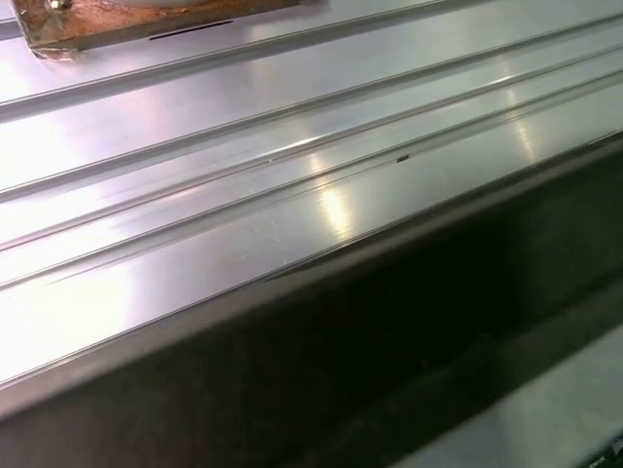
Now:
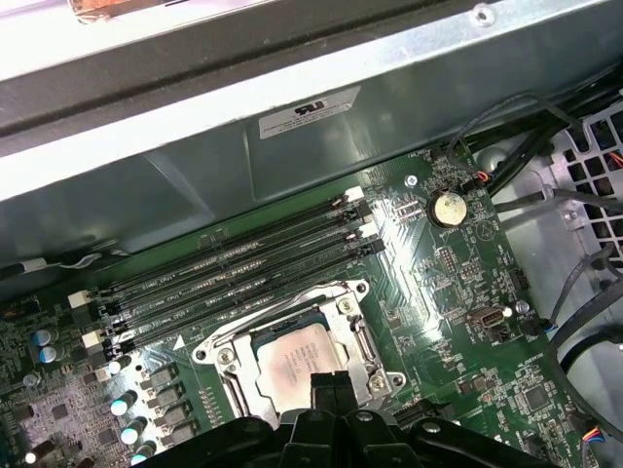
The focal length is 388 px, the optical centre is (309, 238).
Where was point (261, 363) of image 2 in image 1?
out of view
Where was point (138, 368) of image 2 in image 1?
out of view
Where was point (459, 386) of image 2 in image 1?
out of view
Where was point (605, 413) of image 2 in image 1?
out of view
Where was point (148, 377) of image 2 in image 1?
out of view
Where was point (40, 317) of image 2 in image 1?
out of view
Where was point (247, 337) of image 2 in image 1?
out of view
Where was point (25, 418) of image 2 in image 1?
out of view
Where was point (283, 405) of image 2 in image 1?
out of view
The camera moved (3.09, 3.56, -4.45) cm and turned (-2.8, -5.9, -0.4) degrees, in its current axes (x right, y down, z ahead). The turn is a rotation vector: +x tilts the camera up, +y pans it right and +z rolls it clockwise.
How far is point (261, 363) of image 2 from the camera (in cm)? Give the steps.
Same point in image 1: out of view, so can't triangulate
Estimated depth: about 20.2 cm
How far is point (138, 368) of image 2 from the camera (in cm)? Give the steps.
Same point in image 1: out of view, so can't triangulate
Estimated depth: about 20.1 cm
